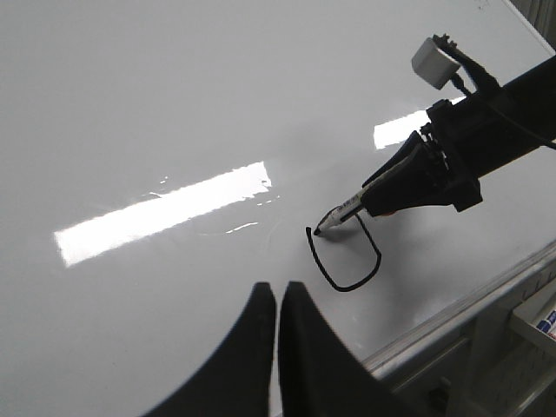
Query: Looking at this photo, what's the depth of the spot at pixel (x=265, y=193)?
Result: 40.4 centimetres
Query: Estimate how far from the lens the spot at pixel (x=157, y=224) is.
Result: 34.9 centimetres
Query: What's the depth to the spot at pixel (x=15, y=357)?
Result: 27.0 centimetres
